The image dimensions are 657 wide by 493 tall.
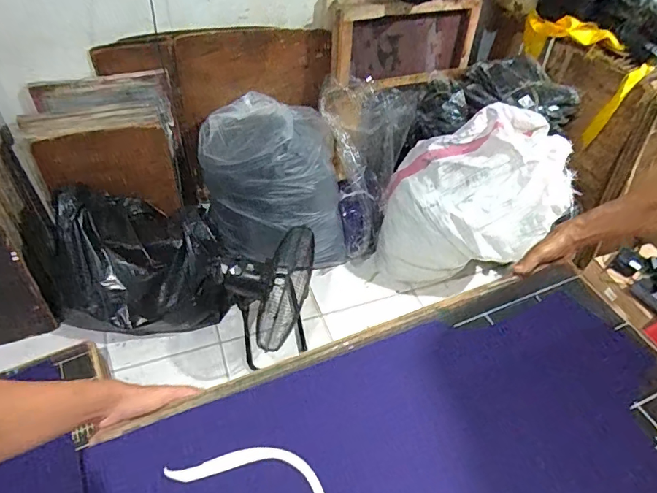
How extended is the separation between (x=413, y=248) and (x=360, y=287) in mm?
312

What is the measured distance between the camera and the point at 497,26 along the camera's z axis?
2.03m

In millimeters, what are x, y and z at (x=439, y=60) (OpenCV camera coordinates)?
(489, -821, 2001)

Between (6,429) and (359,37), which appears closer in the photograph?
(6,429)

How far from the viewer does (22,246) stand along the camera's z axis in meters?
1.47

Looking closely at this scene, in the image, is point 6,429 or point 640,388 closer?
point 6,429

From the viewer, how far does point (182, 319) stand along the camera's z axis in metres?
1.62

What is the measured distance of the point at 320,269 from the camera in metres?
1.94

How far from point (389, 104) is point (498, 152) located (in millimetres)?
512

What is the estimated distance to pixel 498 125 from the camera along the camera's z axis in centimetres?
162.6

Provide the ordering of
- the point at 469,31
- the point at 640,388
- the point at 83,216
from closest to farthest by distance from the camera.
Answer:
the point at 640,388, the point at 83,216, the point at 469,31

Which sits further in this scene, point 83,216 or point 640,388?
point 83,216

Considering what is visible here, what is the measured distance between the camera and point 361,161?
1.91 m

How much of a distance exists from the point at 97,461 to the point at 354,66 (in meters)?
1.78

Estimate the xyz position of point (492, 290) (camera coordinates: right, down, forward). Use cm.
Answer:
(26.9, 7.2, 75.0)

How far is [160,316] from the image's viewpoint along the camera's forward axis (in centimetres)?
155.9

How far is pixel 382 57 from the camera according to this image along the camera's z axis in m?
1.92

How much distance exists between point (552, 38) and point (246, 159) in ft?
4.22

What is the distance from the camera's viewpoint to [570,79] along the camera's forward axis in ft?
5.98

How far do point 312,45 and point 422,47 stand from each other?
48.4 cm

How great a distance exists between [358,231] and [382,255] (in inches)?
6.25

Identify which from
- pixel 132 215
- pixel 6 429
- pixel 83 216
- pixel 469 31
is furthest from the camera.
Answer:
pixel 469 31

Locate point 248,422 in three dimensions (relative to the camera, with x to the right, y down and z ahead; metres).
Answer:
(-0.105, 0.230, 0.578)
